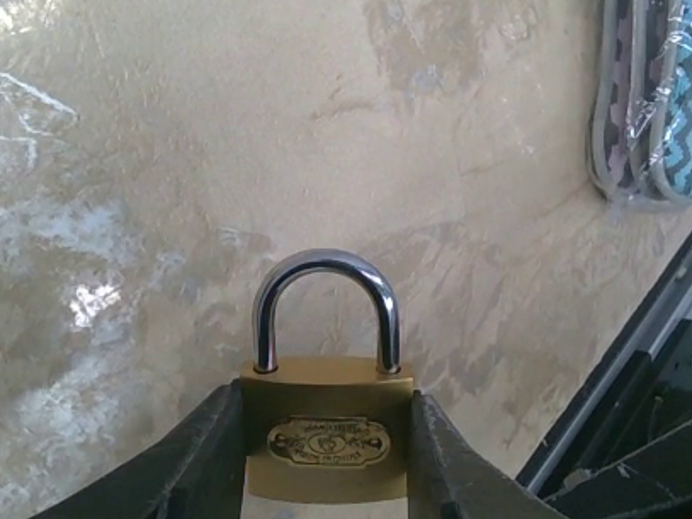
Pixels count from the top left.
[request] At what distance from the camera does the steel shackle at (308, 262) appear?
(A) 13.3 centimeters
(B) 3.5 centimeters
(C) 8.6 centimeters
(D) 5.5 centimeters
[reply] A
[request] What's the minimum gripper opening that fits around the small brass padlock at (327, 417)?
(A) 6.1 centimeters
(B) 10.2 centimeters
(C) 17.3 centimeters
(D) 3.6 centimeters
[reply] D
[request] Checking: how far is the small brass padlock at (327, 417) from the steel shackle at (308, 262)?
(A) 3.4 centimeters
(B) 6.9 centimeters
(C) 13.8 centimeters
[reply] A
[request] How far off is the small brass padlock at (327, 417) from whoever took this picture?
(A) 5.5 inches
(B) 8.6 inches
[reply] A
